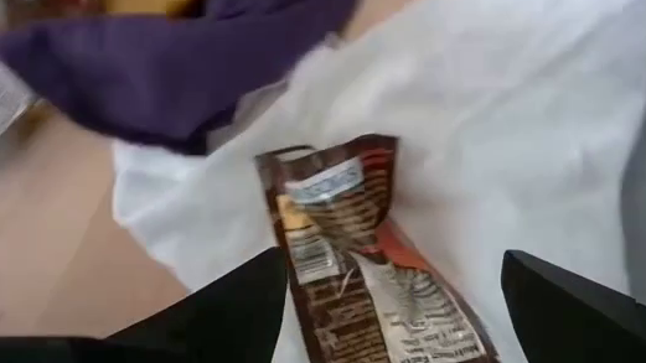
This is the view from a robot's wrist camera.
Find the distance between the dark purple cloth at (185, 46) and the camera. [cm] Digits only. 15.9
does pixel (639, 309) sit closer to the lens than the white printed label at (409, 323) does Yes.
I want to know how far the crumpled white cloth at (506, 120) is from the camera. [cm] Digits only. 16.8
Determine the distance from the crumpled white cloth at (506, 120) to the white printed label at (409, 323). [cm] Digits only. 9.6
For this image, determine the depth of pixel (274, 1). [cm] Digits only. 16.3
